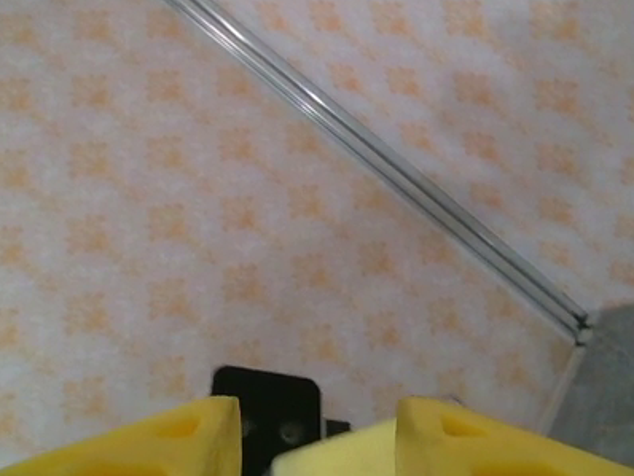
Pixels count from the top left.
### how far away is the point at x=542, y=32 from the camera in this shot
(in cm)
56.8 cm

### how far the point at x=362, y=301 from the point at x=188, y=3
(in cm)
46.8 cm

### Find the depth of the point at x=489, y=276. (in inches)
35.5 in

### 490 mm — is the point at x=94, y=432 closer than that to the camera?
No

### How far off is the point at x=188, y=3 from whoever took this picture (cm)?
83.1 cm

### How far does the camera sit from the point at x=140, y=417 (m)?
0.726 m

